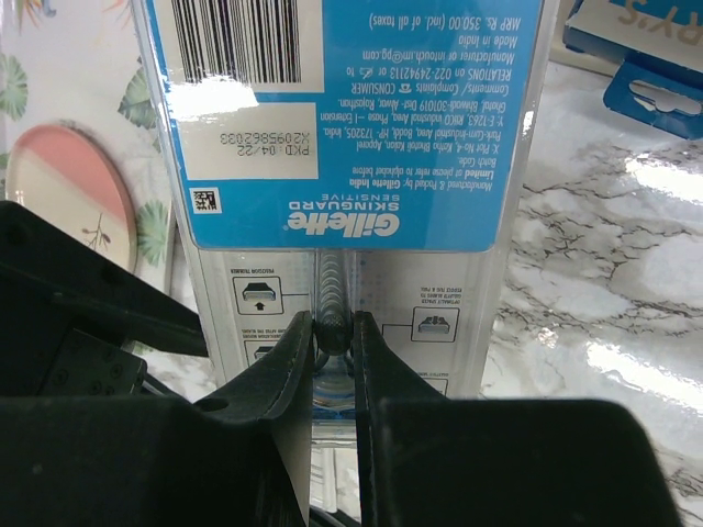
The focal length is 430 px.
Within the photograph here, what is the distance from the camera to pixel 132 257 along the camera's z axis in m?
0.455

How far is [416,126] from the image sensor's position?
109mm

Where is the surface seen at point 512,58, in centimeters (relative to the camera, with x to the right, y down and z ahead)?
(3.7, -4.8, 10.0)

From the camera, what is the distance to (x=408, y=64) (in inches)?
3.99

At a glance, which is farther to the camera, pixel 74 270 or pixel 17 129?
pixel 17 129

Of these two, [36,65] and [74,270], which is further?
[36,65]

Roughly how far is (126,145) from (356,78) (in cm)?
40.8

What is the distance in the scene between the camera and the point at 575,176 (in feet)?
0.899

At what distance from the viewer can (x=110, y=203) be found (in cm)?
44.8

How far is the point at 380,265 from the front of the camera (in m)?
0.141

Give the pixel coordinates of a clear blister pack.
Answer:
[352,165]

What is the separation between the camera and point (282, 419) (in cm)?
6.6

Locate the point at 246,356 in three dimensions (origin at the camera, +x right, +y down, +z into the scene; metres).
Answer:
(-0.040, 0.034, 0.162)

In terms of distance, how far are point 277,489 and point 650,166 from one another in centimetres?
28.5

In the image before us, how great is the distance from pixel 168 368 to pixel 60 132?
28.0 cm

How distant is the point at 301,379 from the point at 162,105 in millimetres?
76

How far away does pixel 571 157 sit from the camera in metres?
0.273

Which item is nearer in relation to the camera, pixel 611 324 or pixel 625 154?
pixel 625 154
